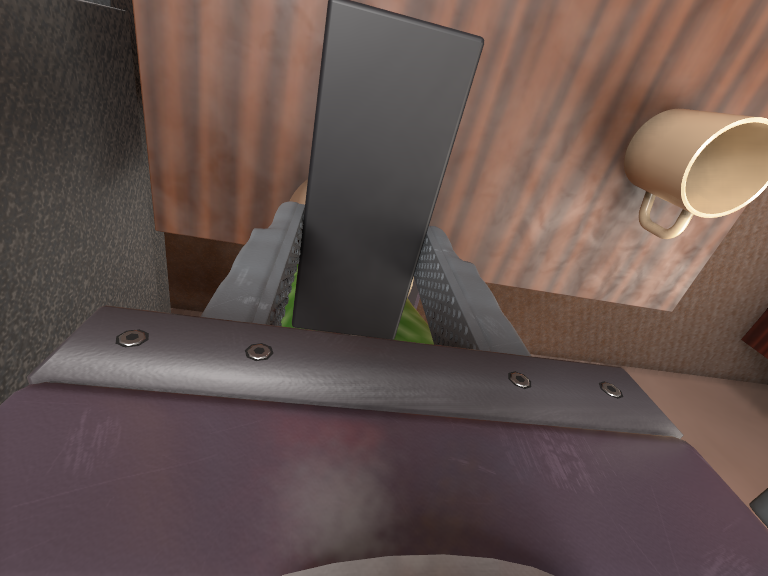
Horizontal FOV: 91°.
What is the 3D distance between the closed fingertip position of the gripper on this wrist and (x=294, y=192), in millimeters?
259

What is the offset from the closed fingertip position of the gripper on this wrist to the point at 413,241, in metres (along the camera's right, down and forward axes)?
(0.024, 0.003, -0.012)

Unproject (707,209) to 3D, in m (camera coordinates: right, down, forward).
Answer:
(0.321, -0.078, 0.376)

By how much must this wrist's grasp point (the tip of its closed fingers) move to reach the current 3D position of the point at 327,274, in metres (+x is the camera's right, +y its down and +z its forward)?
(-0.016, 0.018, -0.005)

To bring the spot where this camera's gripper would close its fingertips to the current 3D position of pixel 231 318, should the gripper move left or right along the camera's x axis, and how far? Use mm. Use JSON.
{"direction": "left", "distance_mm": 25}

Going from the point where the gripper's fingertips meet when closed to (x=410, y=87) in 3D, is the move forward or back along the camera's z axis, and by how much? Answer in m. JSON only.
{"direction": "back", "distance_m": 0.046}

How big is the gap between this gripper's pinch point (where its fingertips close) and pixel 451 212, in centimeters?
28.9

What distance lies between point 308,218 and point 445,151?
63mm

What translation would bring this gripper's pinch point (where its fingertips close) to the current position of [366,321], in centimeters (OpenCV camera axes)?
(0.2, 4.2, 1.1)

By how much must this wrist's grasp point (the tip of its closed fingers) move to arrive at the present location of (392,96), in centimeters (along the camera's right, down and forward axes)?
(1.4, -4.6, -4.5)

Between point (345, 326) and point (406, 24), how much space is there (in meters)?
0.131

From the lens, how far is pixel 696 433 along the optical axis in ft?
4.631

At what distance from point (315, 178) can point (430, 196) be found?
0.158 ft

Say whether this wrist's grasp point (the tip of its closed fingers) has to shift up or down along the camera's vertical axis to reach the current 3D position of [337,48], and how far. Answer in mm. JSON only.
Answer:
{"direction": "up", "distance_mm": 58}

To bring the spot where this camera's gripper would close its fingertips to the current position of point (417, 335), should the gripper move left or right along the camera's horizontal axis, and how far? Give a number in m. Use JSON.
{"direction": "right", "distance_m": 0.031}

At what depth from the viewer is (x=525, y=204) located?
17.74 inches

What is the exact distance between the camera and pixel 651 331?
1.610 meters

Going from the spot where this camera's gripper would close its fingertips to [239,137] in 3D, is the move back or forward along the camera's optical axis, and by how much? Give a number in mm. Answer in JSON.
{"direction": "forward", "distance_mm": 210}

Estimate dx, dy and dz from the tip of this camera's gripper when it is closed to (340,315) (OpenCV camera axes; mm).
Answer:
(-11, 38, 8)

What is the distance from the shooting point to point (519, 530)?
4.8cm
